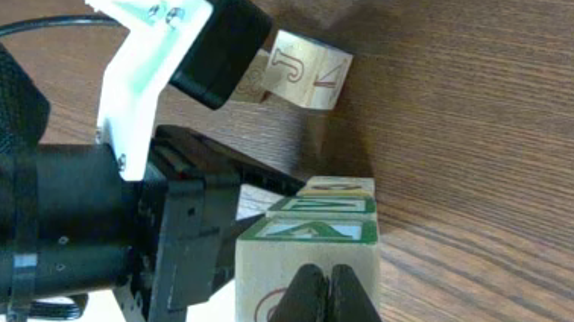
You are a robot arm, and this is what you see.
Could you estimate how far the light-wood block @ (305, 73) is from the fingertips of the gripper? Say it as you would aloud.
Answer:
one hundred fifty millimetres
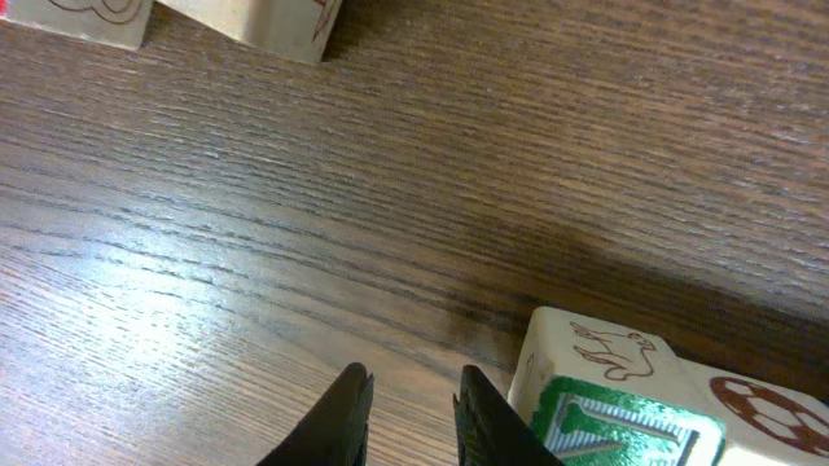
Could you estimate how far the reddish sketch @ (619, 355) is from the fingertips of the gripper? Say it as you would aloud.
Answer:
forty-four millimetres
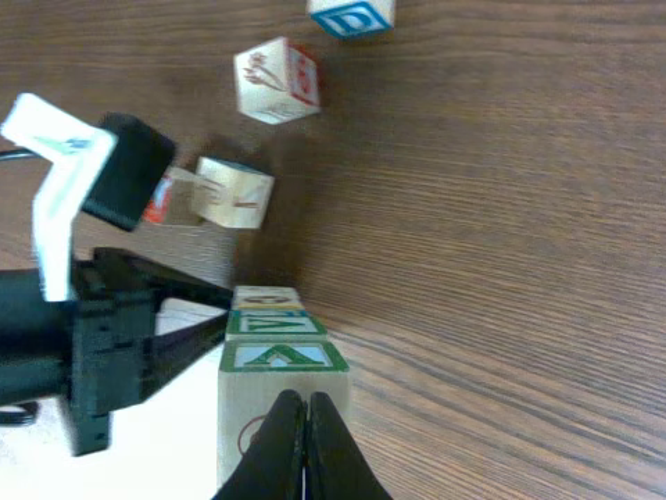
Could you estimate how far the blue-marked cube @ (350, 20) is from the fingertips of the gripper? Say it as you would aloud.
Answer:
one hundred eighty-three millimetres
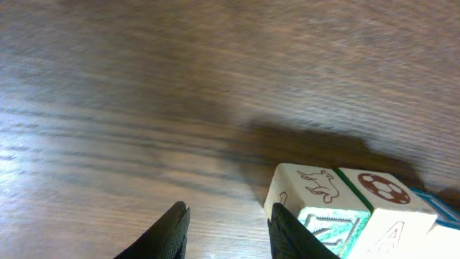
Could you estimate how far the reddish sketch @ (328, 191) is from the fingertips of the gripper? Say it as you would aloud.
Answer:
forty-three millimetres
